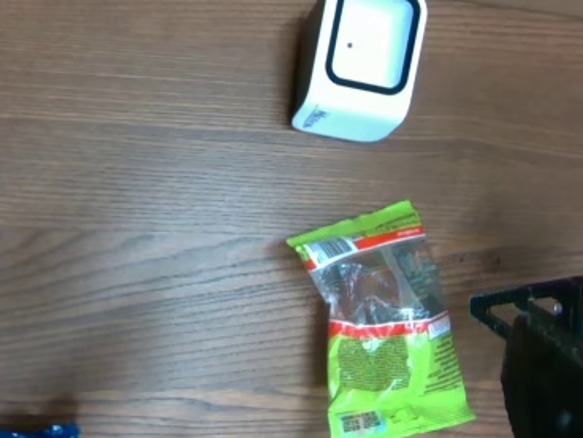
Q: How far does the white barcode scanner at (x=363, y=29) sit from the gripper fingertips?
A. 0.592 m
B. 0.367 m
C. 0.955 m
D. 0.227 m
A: B.
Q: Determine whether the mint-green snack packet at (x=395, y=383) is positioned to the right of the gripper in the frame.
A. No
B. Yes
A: B.
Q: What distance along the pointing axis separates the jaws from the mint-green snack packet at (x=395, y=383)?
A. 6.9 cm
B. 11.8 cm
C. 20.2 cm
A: C.
